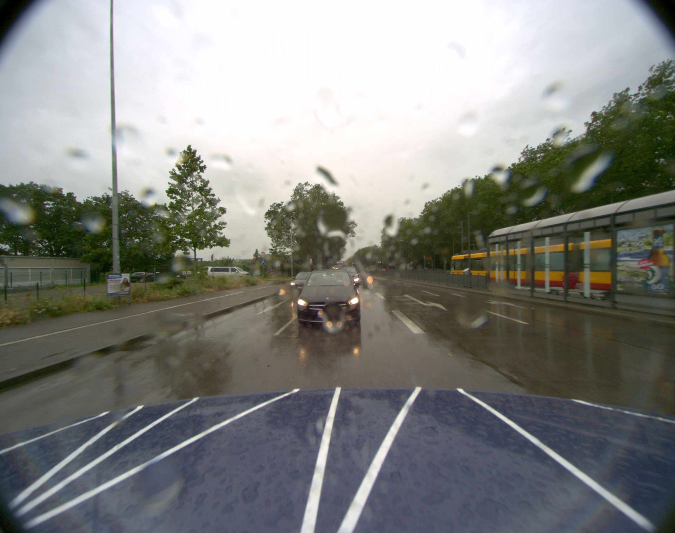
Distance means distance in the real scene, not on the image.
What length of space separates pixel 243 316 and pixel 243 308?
1838mm

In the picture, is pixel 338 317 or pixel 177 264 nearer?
pixel 338 317

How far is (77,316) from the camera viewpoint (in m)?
7.81

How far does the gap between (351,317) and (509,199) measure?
134 ft

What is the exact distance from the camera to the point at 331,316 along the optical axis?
20.9 feet

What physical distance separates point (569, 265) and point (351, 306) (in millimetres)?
7868

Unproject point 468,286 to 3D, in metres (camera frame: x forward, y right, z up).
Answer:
(14.15, 7.76, -1.01)

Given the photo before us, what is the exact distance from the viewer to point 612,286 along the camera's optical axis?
6.86 m

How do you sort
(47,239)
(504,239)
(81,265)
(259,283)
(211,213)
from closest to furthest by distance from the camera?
(504,239) < (211,213) < (259,283) < (81,265) < (47,239)

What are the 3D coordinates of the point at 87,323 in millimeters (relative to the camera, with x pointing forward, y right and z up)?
(6943, -7357, -1600)

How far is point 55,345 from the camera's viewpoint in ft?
16.9

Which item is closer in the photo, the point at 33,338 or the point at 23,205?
the point at 33,338

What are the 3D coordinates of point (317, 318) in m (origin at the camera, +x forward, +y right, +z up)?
(5.97, -0.55, -1.24)

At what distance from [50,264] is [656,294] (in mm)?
55012

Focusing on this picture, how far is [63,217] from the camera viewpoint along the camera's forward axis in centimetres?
4084

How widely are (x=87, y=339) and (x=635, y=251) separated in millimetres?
14045

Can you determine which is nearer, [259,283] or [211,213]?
[211,213]

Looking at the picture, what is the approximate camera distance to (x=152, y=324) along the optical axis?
7022mm

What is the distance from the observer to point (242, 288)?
59.1 feet

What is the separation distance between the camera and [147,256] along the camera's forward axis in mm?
41935

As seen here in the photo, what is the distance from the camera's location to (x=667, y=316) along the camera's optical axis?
648 cm

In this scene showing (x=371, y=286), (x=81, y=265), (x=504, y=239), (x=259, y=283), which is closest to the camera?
(x=504, y=239)

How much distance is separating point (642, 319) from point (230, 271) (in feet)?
108
